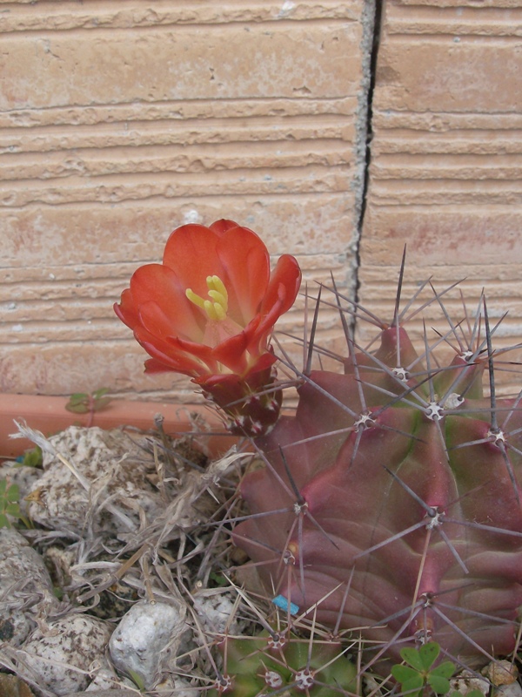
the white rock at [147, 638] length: 24 mm
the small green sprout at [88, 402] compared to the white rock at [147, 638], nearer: The white rock
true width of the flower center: 12 mm
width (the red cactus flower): 48 mm
